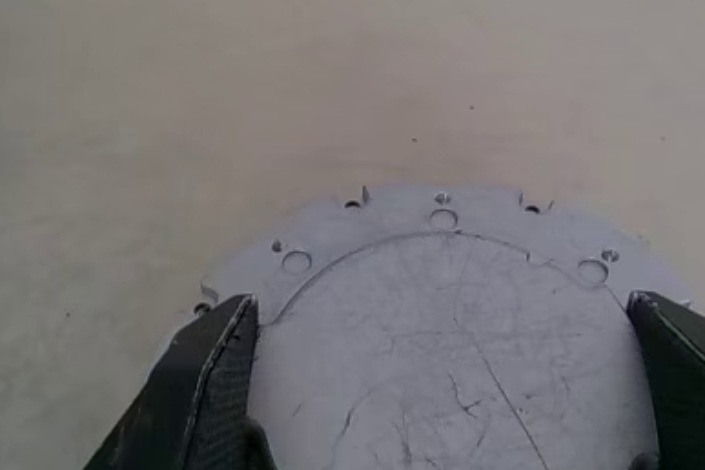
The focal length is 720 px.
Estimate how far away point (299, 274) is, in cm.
11.1
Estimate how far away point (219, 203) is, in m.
0.177
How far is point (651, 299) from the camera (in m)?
0.099
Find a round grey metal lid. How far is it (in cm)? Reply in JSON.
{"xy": [452, 407], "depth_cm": 9.2}
